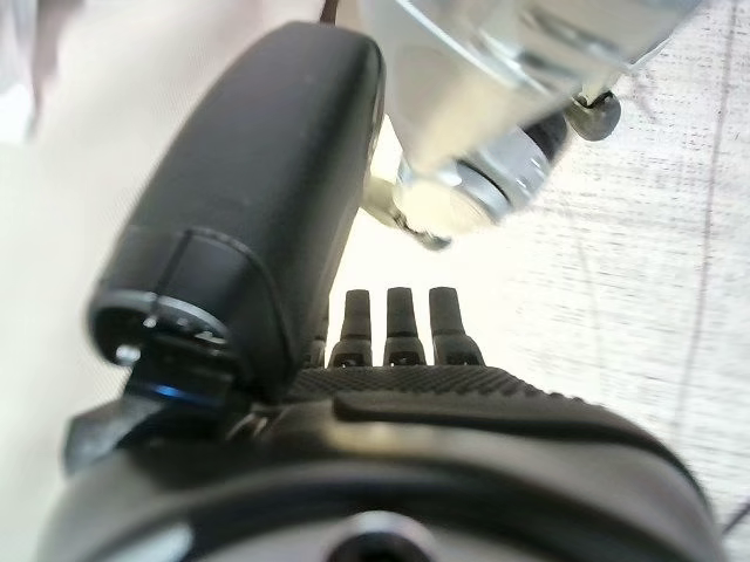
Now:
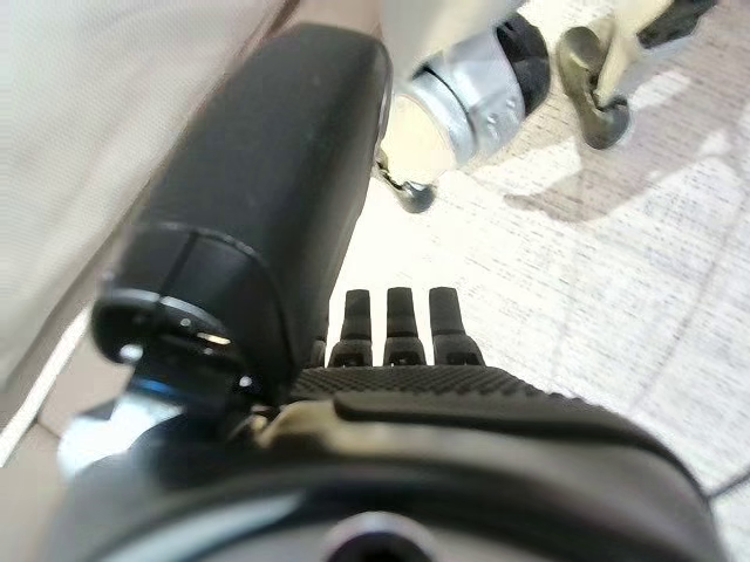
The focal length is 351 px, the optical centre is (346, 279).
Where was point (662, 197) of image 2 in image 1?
[669, 168]
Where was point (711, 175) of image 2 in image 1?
[706, 134]
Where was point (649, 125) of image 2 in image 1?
[636, 108]
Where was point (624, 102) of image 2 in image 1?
[609, 93]
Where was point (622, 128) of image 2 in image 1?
[616, 118]
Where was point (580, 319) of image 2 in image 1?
[632, 303]
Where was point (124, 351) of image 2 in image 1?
on the gripper
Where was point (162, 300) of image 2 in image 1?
on the gripper
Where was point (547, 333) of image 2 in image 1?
[605, 326]
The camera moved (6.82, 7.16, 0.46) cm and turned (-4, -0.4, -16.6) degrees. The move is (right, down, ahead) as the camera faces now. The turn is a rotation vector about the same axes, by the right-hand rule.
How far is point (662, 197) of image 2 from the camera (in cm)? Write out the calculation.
Same point in image 1: (669, 168)
Lens distortion: small
Without the rotation = (669, 168) rotated by (4, 0.4, 16.6) degrees = (701, 241)
Shift in y = 241 - 197 = 44 px
Pixels from centre = 241 - 279 = -38 px
Depth = (focal length * move down - pixels from centre * move ahead) / shift = (351 * 7.16 - (-38) * 0.46) / 44 = (2513.16 - (-17.48)) / 44 = 2530.64 / 44 = 57.5 cm
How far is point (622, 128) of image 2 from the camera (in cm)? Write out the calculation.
Same point in image 1: (616, 118)
Lens distortion: small
Without the rotation = (616, 118) rotated by (4, 0.4, 16.6) degrees = (667, 175)
Shift in y = 175 - 128 = 47 px
Pixels from centre = 175 - 279 = -104 px
Depth = (focal length * move down - pixels from centre * move ahead) / shift = (351 * 7.16 - (-104) * 0.46) / 47 = (2513.16 - (-47.84)) / 47 = 2561 / 47 = 54.5 cm
